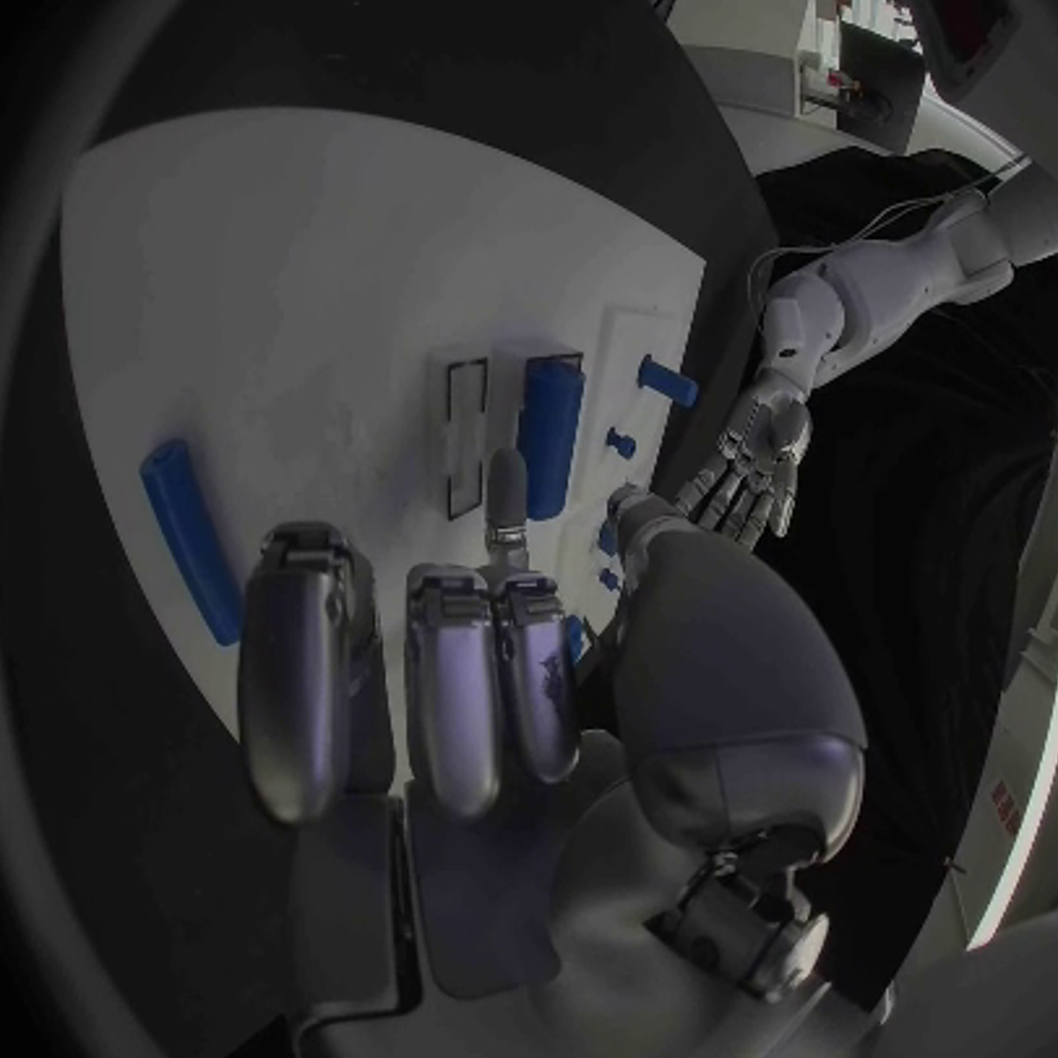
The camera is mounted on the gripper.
Operator: Is the thick blue cylinder at (553, 389) narrow enough for gripper fingers that max out at 10 mm?
(a) Yes (b) No
Robot: b
Operator: To get to the thick blue cylinder at (553, 389), which way along the depth axis does the short blue cylinder at (655, 376) move, closer to the camera or farther from it?
(a) farther (b) closer
Robot: b
